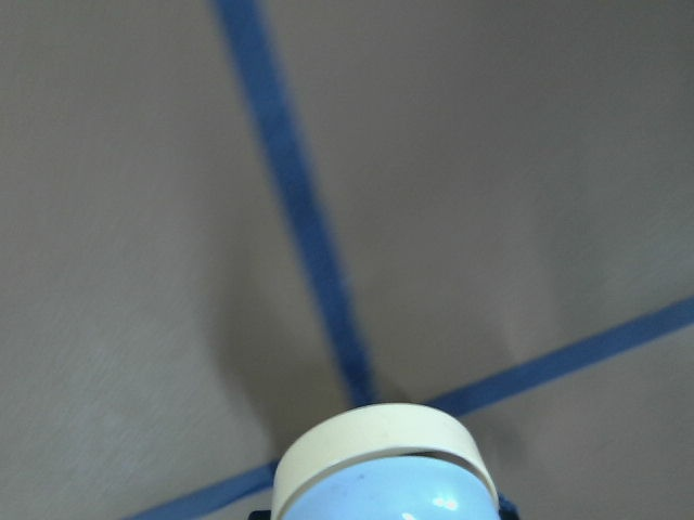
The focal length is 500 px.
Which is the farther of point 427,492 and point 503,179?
point 503,179

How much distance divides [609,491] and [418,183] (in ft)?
0.462

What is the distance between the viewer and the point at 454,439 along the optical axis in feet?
0.432

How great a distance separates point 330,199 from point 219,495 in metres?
0.108

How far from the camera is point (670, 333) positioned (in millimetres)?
168

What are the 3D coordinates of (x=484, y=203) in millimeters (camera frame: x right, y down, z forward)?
(40, -17, 147)

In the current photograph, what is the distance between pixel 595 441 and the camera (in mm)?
179

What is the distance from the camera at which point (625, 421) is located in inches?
7.00

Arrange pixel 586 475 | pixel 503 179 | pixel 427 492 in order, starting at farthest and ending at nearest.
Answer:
pixel 586 475 → pixel 503 179 → pixel 427 492

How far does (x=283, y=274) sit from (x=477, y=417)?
0.083 metres

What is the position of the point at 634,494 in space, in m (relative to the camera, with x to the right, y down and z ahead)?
(0.109, 0.088, 0.190)

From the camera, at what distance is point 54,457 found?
15.8 cm

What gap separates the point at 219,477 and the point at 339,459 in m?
0.063

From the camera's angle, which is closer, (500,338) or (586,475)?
(500,338)

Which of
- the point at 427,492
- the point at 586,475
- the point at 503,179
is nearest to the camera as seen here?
the point at 427,492

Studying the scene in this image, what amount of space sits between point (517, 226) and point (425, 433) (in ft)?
0.218

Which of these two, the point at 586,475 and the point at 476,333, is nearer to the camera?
the point at 476,333

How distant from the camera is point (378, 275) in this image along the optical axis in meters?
0.150

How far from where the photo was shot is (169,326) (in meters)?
0.148

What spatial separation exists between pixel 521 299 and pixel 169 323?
10.7 cm

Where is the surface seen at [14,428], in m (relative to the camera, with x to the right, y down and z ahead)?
(-0.102, 0.051, 0.153)

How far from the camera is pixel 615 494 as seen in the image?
0.620 ft

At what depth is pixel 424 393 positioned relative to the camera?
16.5 centimetres
